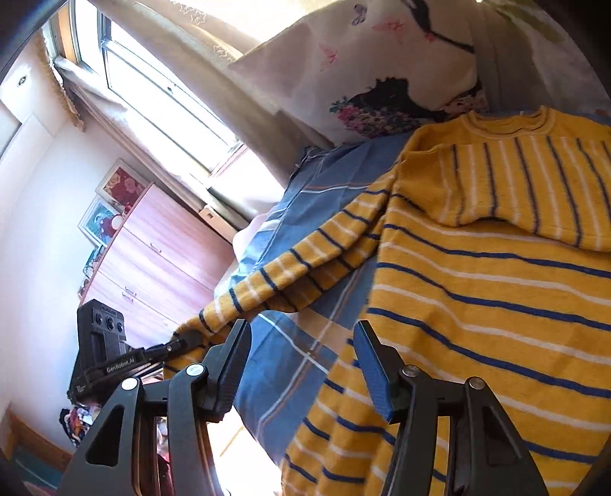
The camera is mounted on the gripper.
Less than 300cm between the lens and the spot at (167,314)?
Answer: Yes.
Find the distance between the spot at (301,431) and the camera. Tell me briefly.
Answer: The camera sees the spot at (301,431) at a depth of 15.9cm.
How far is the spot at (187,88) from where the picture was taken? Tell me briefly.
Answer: From where the picture was taken, the spot at (187,88) is about 41.0cm away.
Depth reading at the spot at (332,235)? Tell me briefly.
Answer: In camera coordinates, the spot at (332,235) has a depth of 25.1cm.
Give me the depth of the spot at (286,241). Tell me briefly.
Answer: The estimated depth of the spot at (286,241) from the camera is 40.1cm.
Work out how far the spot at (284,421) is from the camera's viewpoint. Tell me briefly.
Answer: The camera is separated from the spot at (284,421) by 19.2cm.
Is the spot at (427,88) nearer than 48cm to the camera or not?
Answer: Yes.
